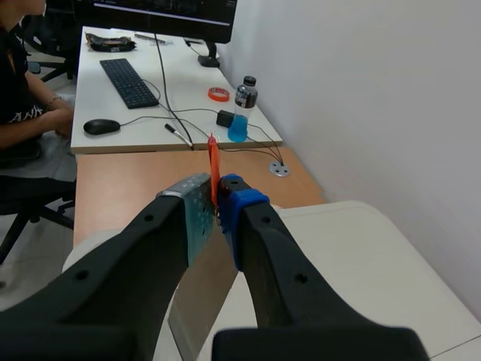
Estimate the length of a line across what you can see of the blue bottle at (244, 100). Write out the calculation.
Physical size: about 22.1 cm
Edges: (235, 141), (251, 76)
Size in the image = sqrt((251 - 235)^2 + (141 - 76)^2) = 67 px
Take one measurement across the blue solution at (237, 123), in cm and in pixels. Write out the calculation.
Physical size: about 9.0 cm
Edges: (237, 141), (238, 114)
Size in the image = sqrt((238 - 237)^2 + (141 - 114)^2) = 27 px
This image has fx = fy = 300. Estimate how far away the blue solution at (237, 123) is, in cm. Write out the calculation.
Depth = focal length * physical size / size in the image = 300 * 9.0 / 27 = 100.0 cm
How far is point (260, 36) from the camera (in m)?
1.18
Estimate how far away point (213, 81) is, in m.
1.31
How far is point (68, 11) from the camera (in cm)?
182.7
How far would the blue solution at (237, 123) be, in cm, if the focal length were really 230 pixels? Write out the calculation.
Depth = focal length * physical size / size in the image = 230 * 9.0 / 27 = 76.7 cm
